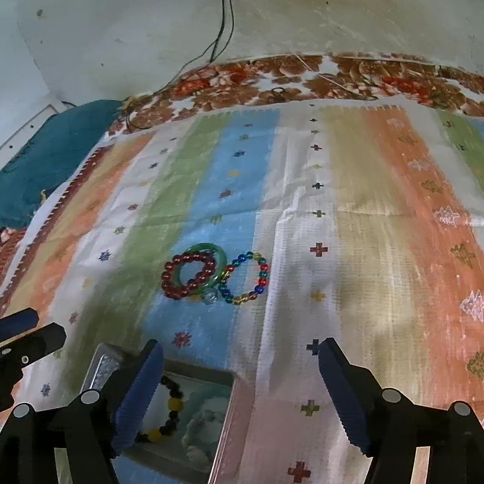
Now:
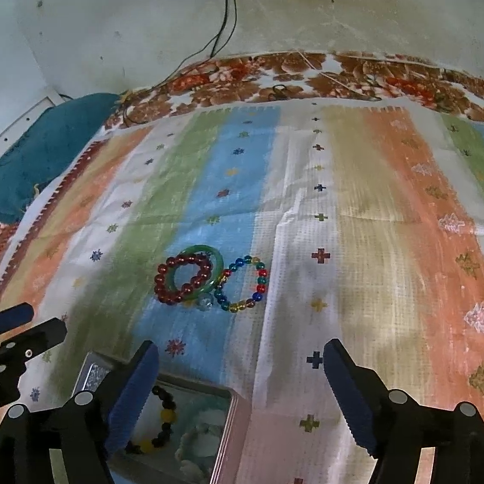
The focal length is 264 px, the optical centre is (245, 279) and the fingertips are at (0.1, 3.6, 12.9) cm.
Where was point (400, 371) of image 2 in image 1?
[397, 358]
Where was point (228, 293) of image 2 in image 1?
[232, 287]
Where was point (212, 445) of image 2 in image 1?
[217, 431]
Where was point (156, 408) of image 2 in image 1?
[163, 398]
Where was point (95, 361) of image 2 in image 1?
[106, 353]
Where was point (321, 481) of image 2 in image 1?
[323, 464]
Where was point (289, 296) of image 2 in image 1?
[289, 289]
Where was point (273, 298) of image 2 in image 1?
[274, 290]
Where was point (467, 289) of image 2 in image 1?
[463, 278]
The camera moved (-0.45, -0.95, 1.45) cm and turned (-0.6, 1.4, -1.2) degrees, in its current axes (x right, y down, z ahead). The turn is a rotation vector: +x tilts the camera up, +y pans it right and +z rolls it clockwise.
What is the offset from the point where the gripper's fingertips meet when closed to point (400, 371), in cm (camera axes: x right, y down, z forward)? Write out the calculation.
In image 1: (397, 358)
Lens distortion: too large to triangulate
Depth by eye ~ 20.0 cm
Right of the camera ~ 14.1 cm
Down from the camera ~ 8.4 cm
From the fingertips = (right, down, depth) - fingertips = (14.1, 8.4, 20.0) - (0.1, 3.6, 12.9) = (14.0, 4.8, 7.1) cm
Between the fingers? no
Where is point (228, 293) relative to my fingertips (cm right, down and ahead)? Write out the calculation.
In image 1: (232, 287)
Lens distortion: small
Corrected for the turn = (232, 287) rotated by (0.6, -1.4, 1.2) degrees = (225, 284)
Disparity in y = 284 - 293 = -9 px, too small to triangulate
Depth by eye ~ 28.4 cm
Right of the camera = (x - centre x) * depth / focal length = (228 - 245) * 28.4 / 264 = -1.8 cm
Down from the camera = (y - centre y) * depth / focal length = (293 - 279) * 28.4 / 264 = 1.5 cm
From the fingertips = (right, down, depth) - fingertips = (-1.8, 1.5, 28.4) - (0.1, 3.6, 12.9) = (-1.9, -2.1, 15.5) cm
Between the fingers? no
